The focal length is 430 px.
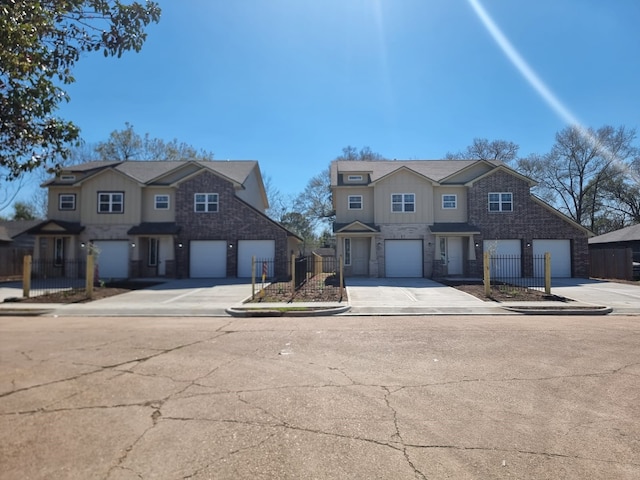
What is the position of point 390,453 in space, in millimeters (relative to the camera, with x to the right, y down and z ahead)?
(615, 1863, 3766)

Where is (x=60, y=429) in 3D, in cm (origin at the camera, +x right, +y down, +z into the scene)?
(-258, 188, 429)

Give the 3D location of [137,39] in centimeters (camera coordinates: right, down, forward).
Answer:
(-262, -288, 620)

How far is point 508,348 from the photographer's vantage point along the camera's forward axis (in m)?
8.06

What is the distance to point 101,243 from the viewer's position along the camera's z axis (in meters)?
27.2

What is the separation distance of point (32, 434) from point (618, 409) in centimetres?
618

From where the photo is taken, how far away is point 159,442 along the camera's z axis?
3998 millimetres

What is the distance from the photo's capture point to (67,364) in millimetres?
6855

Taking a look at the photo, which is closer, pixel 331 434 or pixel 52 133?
pixel 331 434

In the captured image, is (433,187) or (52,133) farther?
(433,187)

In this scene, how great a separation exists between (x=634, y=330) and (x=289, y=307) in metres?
9.39

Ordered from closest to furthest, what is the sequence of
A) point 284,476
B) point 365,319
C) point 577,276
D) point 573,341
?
point 284,476 → point 573,341 → point 365,319 → point 577,276

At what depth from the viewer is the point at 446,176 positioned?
28328 mm

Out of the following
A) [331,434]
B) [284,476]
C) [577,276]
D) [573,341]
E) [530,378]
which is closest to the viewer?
[284,476]

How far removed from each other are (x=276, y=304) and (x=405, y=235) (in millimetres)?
14052

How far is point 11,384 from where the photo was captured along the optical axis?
226 inches

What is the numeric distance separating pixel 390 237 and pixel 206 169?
1230 cm

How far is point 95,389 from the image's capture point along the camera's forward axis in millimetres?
5539

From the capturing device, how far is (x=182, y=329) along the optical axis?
10578mm

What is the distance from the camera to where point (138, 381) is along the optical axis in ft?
19.4

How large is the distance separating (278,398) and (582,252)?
27.4 meters

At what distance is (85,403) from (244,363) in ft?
7.97

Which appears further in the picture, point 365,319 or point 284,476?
point 365,319
